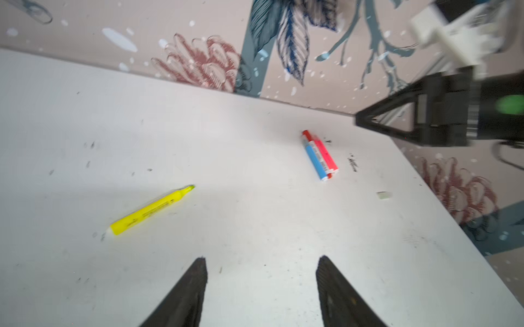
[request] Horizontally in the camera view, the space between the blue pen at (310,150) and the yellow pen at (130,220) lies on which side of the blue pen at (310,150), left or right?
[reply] left
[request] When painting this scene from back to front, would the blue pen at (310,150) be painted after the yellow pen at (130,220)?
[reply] no
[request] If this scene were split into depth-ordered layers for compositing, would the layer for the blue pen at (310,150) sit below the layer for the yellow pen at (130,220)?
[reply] yes
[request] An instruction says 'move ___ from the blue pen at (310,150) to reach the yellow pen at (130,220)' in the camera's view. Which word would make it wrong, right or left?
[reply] right
